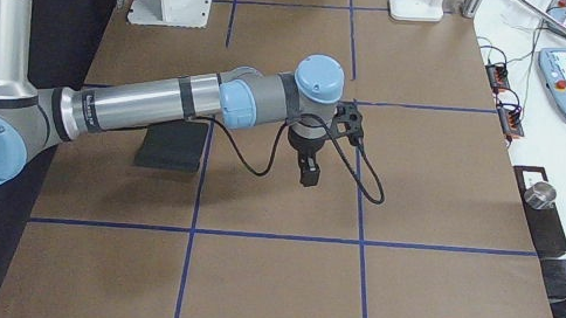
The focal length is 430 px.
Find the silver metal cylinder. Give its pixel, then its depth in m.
(542, 195), 1.082 m
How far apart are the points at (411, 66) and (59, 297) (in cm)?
110.5
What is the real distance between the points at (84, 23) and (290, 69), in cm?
73.5
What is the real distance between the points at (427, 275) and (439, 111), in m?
0.465
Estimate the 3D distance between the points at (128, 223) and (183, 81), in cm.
45.8
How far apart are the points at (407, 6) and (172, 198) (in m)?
0.970
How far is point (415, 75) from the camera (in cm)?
129.9
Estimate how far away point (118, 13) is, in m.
1.446
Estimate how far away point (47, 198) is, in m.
1.068
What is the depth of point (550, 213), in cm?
108.9
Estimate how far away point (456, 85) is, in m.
1.274
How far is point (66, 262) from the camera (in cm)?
98.3
